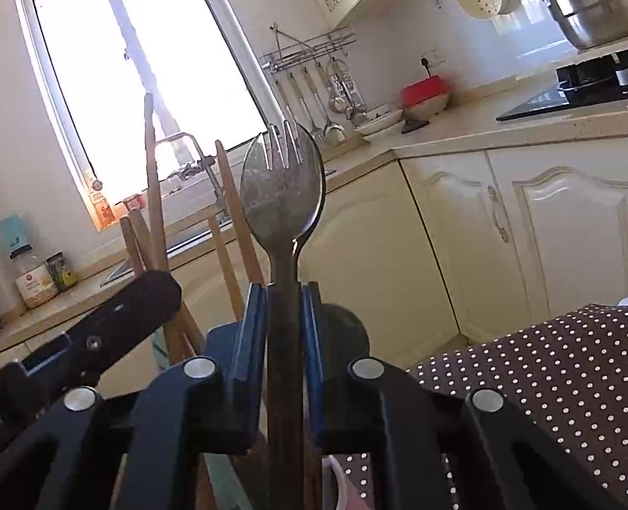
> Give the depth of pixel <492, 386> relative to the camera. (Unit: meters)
0.269 m
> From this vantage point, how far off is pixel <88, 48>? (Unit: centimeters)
139.5 cm
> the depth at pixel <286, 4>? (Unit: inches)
59.0 in
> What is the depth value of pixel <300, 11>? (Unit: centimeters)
151.9 cm
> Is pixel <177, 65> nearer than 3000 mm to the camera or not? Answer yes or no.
Yes
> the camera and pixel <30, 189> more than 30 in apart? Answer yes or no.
Yes
